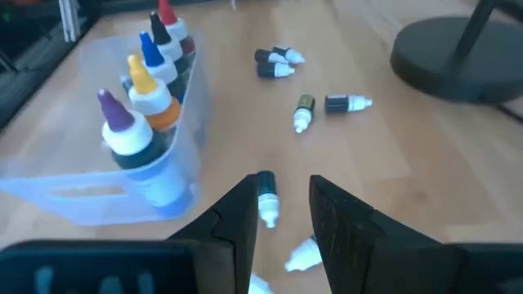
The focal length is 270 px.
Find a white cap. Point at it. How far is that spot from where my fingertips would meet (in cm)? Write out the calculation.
Where the fingertips would meet: at (286, 193), depth ≈ 10.9 cm
White cap: at (267, 199), depth ≈ 21.4 cm
Forward = object depth - fingertip depth = 21.4 - 10.9 = 10.5 cm
Right of the fingertips ≈ -0.5 cm
Down from the fingertips ≈ 2.3 cm
Straight-line distance = sqrt(forward^2 + right^2 + down^2) = sqrt(10.5^2 + (-0.5)^2 + 2.3^2) = 10.8 cm
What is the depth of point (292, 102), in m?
0.315
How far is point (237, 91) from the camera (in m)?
0.343
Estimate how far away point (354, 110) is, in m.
0.288
